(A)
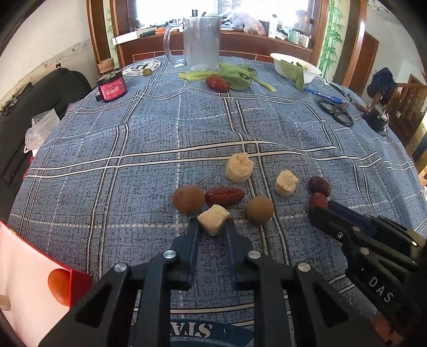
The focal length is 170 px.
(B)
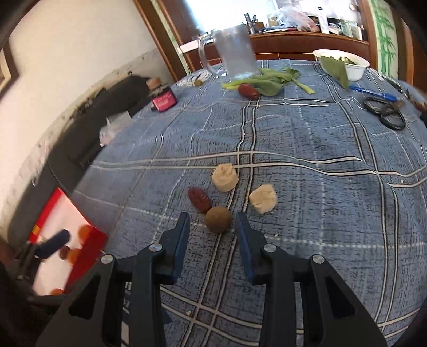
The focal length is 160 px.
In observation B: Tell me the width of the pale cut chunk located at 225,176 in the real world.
25 millimeters.
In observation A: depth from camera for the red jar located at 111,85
237 millimeters.
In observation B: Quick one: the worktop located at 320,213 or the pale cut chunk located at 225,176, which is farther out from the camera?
The pale cut chunk.
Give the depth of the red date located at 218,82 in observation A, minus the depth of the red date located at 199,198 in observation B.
99 millimeters.
